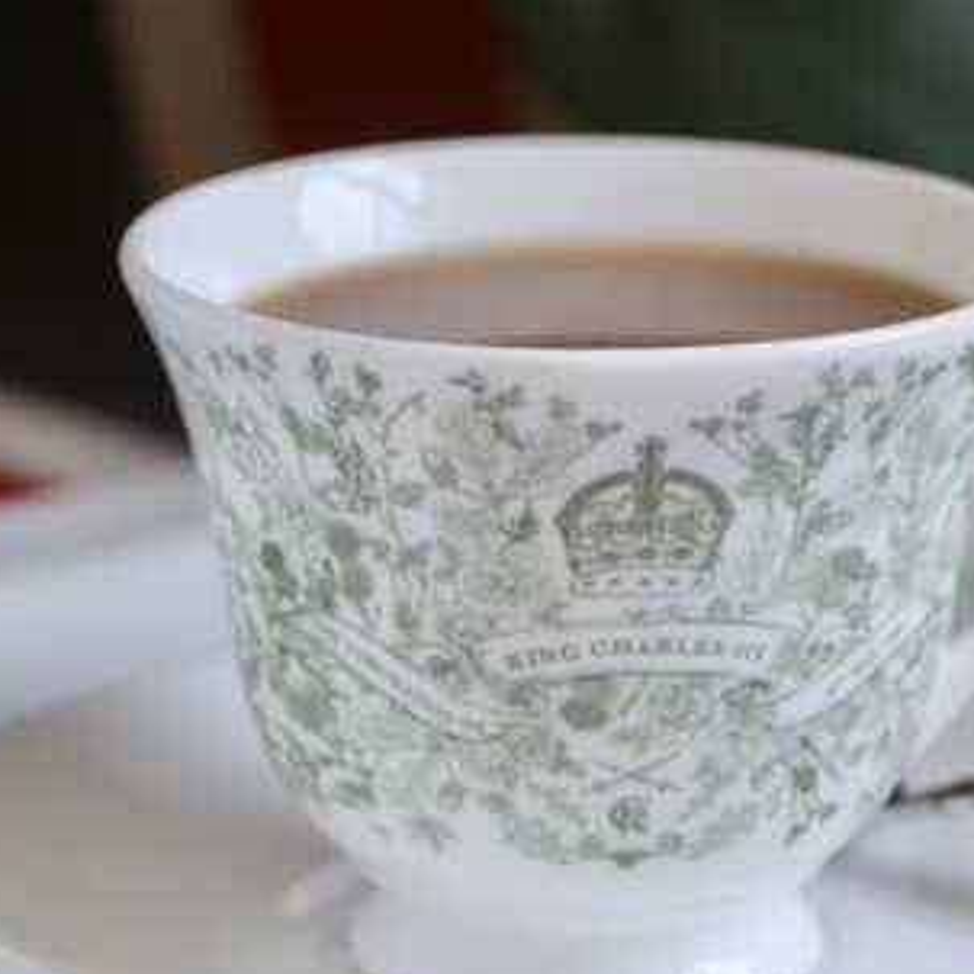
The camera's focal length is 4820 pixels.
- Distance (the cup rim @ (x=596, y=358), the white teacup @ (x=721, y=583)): 3 cm
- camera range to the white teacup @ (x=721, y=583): 47 cm
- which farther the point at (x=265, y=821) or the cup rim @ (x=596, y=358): The point at (x=265, y=821)
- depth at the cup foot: 48 cm
